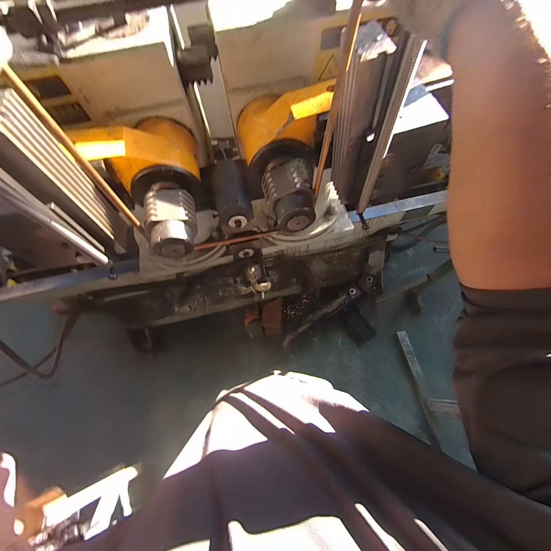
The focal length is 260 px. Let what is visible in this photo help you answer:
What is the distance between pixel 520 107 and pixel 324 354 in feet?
4.781

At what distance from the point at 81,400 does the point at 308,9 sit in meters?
1.959

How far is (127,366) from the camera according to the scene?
159.7 cm

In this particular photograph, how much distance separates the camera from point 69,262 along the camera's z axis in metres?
0.432

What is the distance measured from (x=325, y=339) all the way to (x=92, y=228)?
1.325 metres

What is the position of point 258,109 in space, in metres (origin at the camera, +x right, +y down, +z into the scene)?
(-0.033, -0.316, 0.492)

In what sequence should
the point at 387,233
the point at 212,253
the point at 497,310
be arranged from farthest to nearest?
the point at 387,233, the point at 212,253, the point at 497,310

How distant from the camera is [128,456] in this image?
4.951 ft

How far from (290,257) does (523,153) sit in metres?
1.153

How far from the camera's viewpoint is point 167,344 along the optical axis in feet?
5.467

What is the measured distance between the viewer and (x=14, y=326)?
149.8 centimetres

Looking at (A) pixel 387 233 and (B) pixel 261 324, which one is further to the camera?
(B) pixel 261 324

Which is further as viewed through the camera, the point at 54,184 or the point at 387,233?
the point at 387,233

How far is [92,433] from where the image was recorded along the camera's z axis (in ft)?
4.870

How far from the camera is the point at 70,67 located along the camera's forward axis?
42.0 centimetres

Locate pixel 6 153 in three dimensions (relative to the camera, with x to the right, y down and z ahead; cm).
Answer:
(-29.1, -13.2, 28.0)

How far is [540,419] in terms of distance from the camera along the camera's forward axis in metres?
0.178

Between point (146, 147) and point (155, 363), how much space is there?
1535 mm

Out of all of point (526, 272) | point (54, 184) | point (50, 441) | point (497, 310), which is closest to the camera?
point (526, 272)

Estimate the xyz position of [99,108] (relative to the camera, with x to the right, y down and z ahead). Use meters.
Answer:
(-0.326, -0.310, 0.480)

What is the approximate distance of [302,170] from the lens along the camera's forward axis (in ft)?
1.606

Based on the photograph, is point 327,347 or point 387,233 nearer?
point 387,233

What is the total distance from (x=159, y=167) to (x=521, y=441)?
21.33 inches
